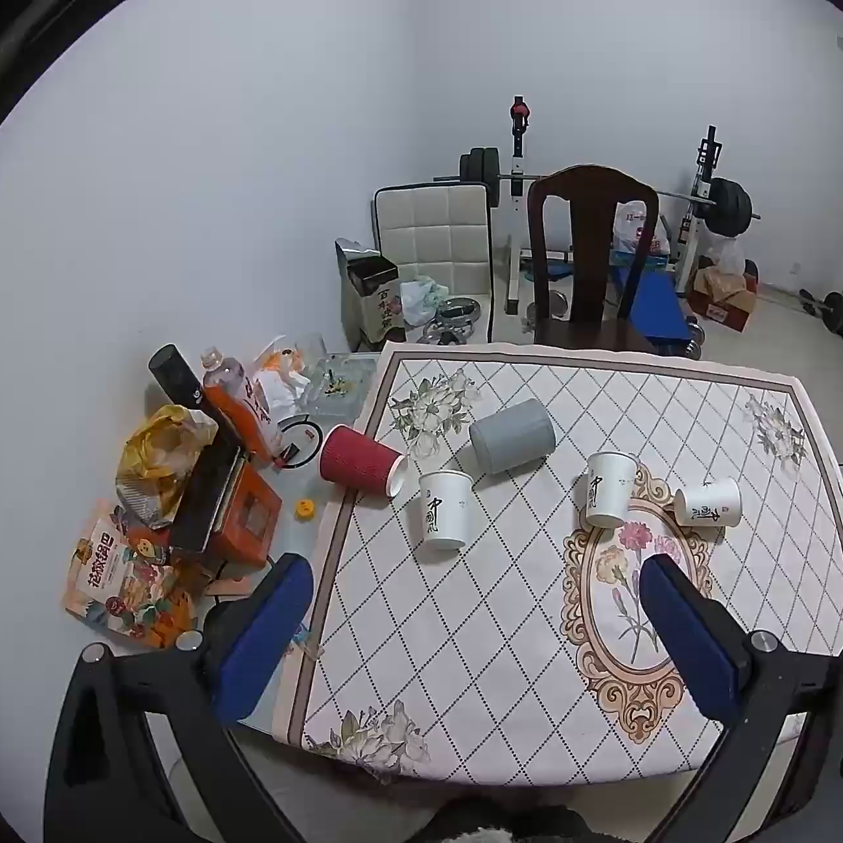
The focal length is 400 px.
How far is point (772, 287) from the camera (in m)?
2.054
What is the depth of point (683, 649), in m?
0.081
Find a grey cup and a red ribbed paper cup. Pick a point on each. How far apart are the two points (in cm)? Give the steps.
Grey cup: pixel (519, 434), depth ≈ 52.1 cm
Red ribbed paper cup: pixel (353, 460), depth ≈ 51.6 cm
Gap across the image ≈ 22.3 cm
Depth gap = 52.1 - 51.6 = 0.5 cm
Straight-line distance = √(gap across the image² + depth gap²) = √(22.3² + 0.5²) = 22.3 cm
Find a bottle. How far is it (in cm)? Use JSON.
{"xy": [230, 390], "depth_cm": 47.9}
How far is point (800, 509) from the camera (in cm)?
48.8
